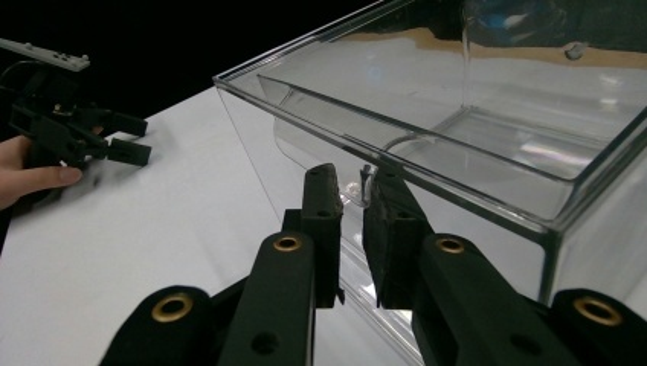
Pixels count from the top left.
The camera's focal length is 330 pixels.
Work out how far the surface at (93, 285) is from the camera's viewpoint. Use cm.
around 23.9 cm
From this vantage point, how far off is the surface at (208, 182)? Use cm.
around 31.0 cm
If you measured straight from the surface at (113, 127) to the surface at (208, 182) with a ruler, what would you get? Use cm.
around 21.0 cm
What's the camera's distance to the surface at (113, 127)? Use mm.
around 423 mm
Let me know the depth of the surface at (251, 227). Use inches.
around 9.6 in
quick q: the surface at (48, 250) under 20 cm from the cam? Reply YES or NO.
NO
